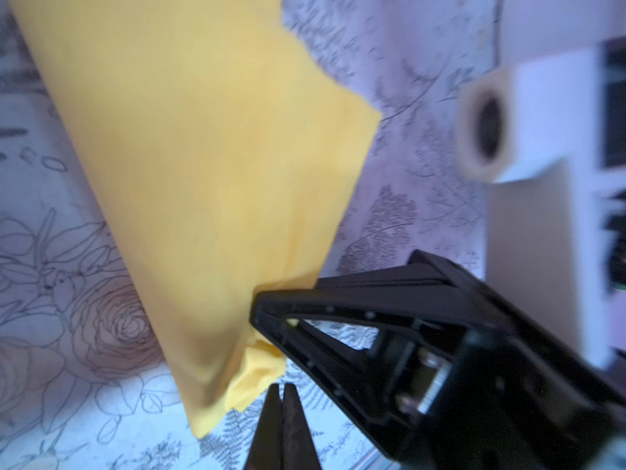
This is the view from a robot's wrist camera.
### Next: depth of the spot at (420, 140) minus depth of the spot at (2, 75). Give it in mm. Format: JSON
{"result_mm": 120}

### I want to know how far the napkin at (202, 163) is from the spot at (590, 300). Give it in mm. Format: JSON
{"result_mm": 121}

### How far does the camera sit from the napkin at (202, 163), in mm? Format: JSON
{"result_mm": 80}

